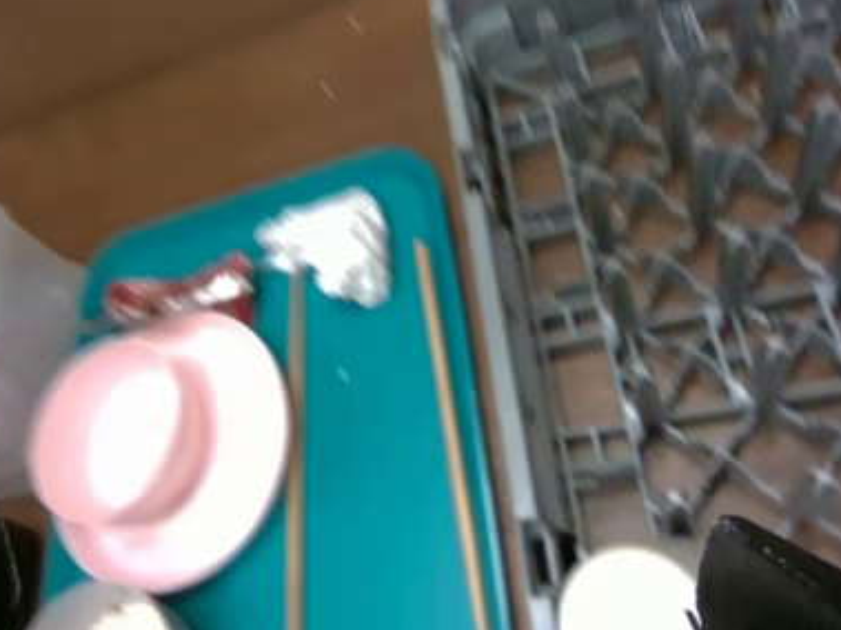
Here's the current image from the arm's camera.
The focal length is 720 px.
Prompt: After a 200mm push forward along its pointing axis, is the end effector still shy of the white tissue? Return a boolean.
Response: True

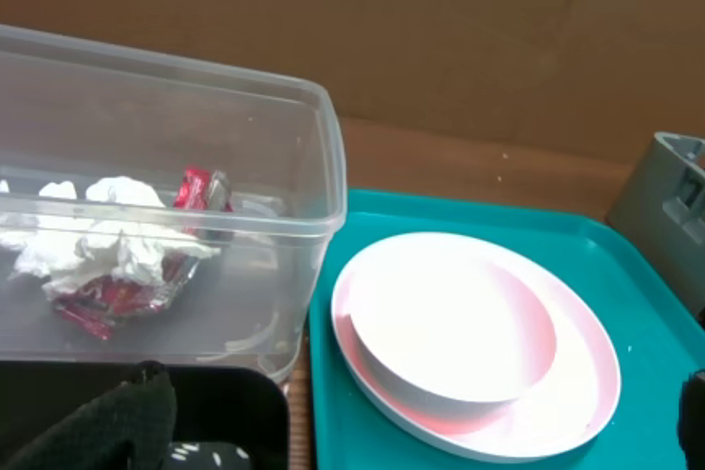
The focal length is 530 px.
Prompt: After a 50mm push forward along its pointing axis, is the end effector still shy of the white tissue near <77, 250>? Return a boolean.
Response: True

